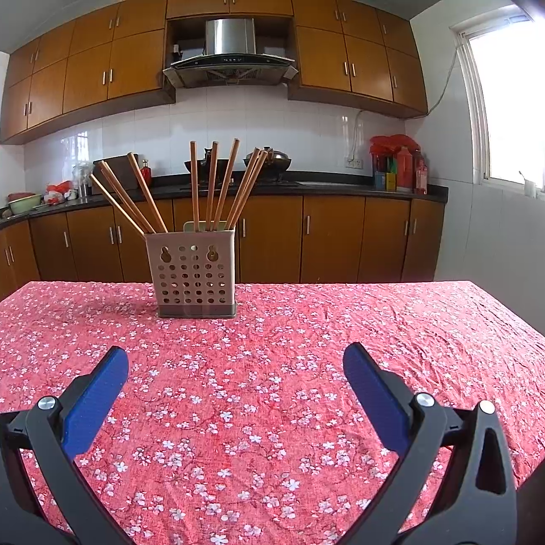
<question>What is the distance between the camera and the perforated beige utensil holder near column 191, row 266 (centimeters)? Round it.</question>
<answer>About 37 cm.</answer>
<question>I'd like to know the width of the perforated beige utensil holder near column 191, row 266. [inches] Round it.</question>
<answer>About 5 in.</answer>
